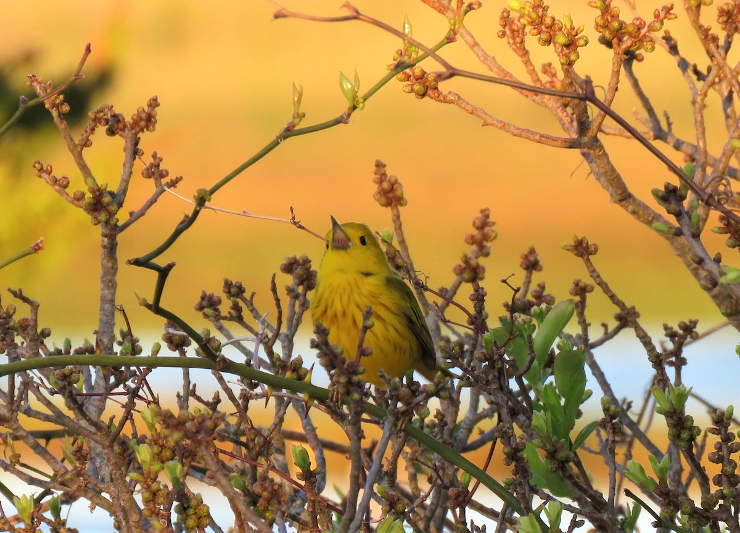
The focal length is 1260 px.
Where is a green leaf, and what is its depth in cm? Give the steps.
Pixel: (570, 382)
Edges: (569, 432), (570, 350)
Size in the image = sqrt((570 - 569)^2 + (432 - 350)^2) = 82 px
Physical size ≈ 3.7 cm
Depth = focal length * physical size / size in the image = 1260 * 3.7 / 82 = 56.9 cm
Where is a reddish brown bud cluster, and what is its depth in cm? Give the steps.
Pixel: (478, 248)
Edges: (465, 282), (489, 208)
Size in the image = sqrt((489 - 465)^2 + (282 - 208)^2) = 78 px
Physical size ≈ 4.5 cm
Depth = focal length * physical size / size in the image = 1260 * 4.5 / 78 = 72.7 cm
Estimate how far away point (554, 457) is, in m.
0.551
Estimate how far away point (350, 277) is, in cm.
85.2
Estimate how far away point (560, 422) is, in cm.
56.7
